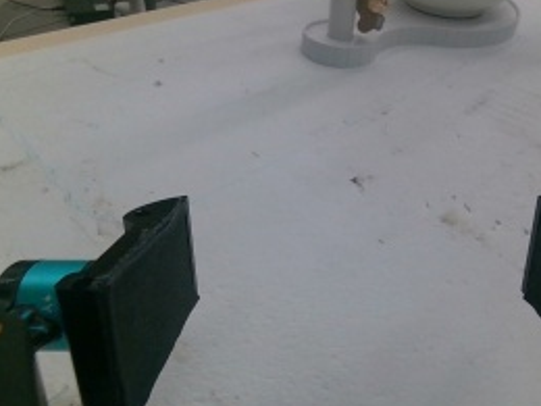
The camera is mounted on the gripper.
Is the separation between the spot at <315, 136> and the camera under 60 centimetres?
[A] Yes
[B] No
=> A
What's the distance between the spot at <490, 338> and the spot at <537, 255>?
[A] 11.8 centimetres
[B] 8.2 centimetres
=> B
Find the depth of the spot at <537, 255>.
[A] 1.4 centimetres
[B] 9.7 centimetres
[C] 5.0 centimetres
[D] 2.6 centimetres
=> B
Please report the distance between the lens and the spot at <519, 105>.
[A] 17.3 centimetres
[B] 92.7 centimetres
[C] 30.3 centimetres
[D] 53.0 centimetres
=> C
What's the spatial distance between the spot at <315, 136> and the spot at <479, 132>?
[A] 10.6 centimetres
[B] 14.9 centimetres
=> A
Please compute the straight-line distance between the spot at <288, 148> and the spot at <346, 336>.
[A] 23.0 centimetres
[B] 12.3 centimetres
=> B
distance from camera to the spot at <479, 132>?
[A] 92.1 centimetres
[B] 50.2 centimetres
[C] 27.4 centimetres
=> C
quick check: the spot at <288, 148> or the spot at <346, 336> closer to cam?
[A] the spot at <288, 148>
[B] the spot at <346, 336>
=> B
